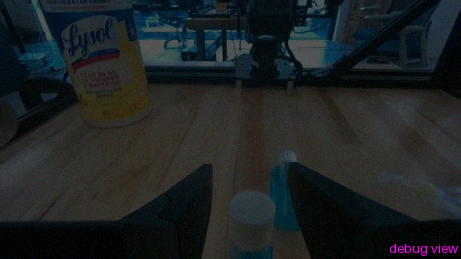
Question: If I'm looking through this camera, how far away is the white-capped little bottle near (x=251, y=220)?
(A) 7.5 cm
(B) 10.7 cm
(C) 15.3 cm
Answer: (B)

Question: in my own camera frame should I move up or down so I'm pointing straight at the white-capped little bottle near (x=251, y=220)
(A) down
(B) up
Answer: (A)

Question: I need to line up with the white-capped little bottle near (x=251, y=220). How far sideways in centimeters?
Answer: Left 0.1 cm

